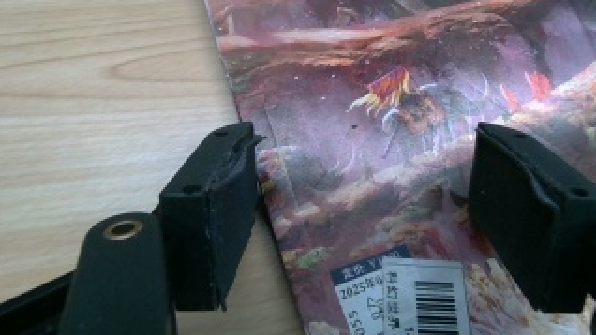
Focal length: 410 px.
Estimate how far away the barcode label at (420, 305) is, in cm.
9.2
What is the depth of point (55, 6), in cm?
14.0
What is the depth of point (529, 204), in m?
0.076
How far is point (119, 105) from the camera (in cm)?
12.8
